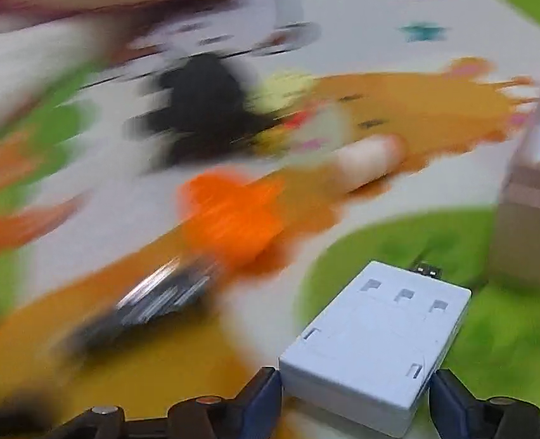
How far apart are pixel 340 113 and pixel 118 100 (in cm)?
23.0

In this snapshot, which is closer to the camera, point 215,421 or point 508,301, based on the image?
point 215,421

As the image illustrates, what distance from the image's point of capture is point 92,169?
1.232ft

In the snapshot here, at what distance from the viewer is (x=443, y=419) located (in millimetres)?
104

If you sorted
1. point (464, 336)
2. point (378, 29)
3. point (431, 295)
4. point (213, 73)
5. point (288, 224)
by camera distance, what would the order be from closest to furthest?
1. point (431, 295)
2. point (464, 336)
3. point (288, 224)
4. point (213, 73)
5. point (378, 29)

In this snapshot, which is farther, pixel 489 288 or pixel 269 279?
pixel 269 279

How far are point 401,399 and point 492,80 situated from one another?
39.7 centimetres

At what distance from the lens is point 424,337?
0.451 feet

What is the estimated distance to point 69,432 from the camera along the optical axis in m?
0.07

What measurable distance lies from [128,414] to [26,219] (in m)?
0.22

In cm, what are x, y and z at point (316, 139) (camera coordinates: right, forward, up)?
(3.3, 34.7, 5.9)

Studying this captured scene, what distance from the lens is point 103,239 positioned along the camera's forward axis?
0.950 feet

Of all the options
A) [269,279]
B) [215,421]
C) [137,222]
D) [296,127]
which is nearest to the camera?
[215,421]

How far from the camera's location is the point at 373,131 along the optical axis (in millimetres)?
349

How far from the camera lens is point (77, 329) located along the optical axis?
0.20 metres

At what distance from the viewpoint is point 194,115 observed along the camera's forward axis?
0.33 meters

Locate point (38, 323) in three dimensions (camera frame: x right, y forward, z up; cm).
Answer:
(-12.7, 23.0, -5.2)

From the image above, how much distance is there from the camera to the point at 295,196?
0.29 m

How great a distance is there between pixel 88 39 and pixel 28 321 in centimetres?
42.8

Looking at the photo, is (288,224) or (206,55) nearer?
(288,224)

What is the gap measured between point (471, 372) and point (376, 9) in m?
0.48

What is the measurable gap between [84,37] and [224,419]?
22.39 inches

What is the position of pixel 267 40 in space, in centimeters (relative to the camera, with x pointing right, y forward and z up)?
(-0.9, 51.8, 20.4)
